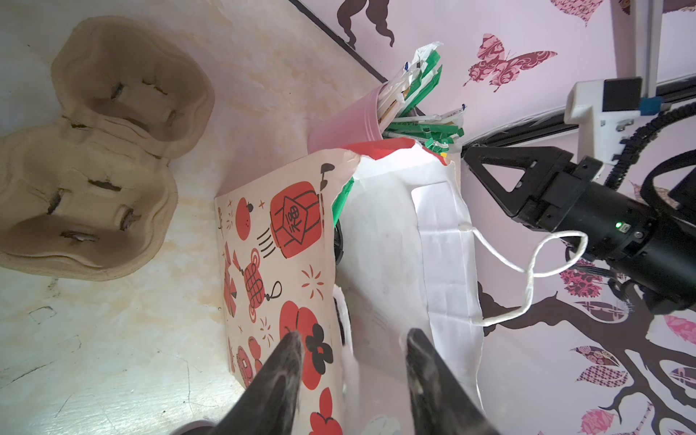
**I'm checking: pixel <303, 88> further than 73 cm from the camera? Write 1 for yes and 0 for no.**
0

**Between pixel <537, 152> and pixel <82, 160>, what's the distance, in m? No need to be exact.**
About 0.40 m.

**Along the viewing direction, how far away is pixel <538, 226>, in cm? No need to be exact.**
About 22 cm.

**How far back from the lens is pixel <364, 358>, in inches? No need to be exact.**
About 11 in.

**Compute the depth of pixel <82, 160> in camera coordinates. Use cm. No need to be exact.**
About 20 cm.

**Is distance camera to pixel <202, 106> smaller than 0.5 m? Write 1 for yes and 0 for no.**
1

